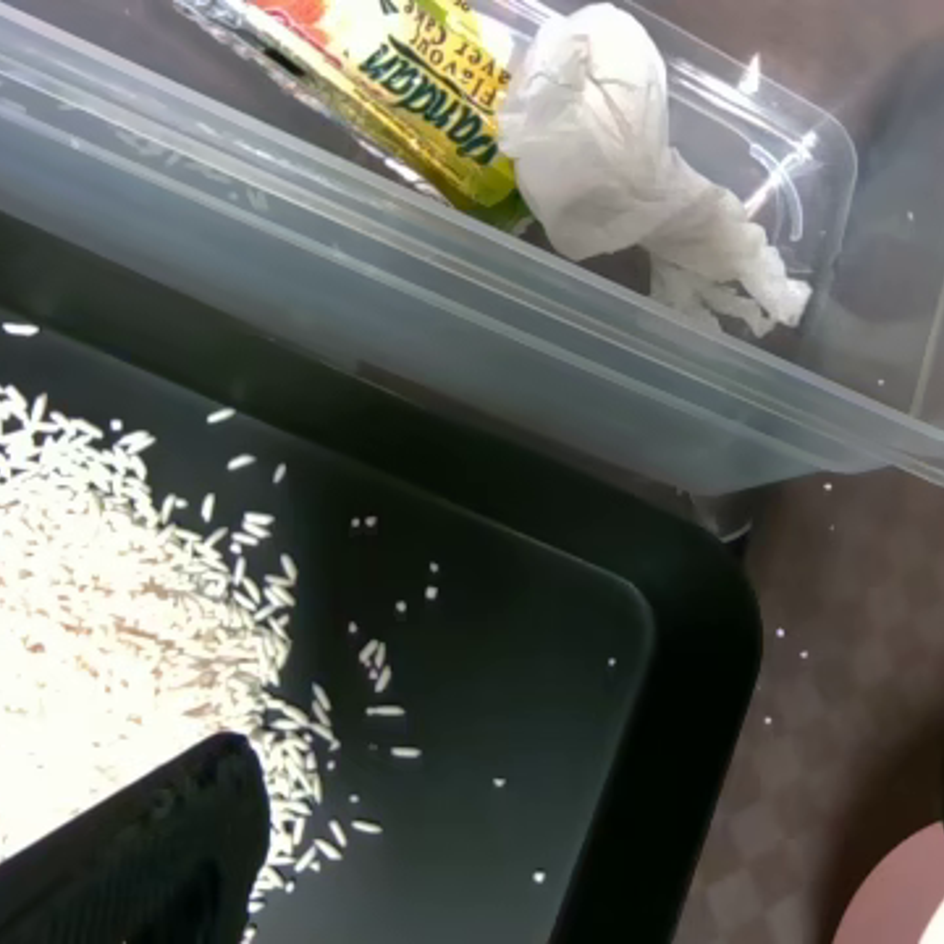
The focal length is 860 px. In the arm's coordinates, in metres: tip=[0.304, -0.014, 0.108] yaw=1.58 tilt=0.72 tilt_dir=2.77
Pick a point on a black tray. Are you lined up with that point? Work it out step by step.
Black tray: at (583, 580)
Going straight down, the gripper lands at: (445, 706)
Offset right in the picture ~ 0.033 m
Offset up in the picture ~ 0.031 m
Picture right, in the arm's axes = (cos(yaw), sin(yaw)) = (cos(1.58), sin(1.58)) = (-0.009, 1.000)
Picture up, in the arm's axes = (-sin(yaw), cos(yaw)) = (-1.000, -0.009)
Move = offset right * picture right + offset up * picture up = 0.033 * (-0.009, 1.000) + 0.031 * (-1.000, -0.009) = (-0.031, 0.033) m
Target = tip + move = (0.304, -0.014) + (-0.031, 0.033) = (0.273, 0.019) m
Distance to move = sqrt((-0.031)**2 + 0.033**2) = 0.045 m
Lined up (within 0.02 m)? 0.045 >= 0.02, so no
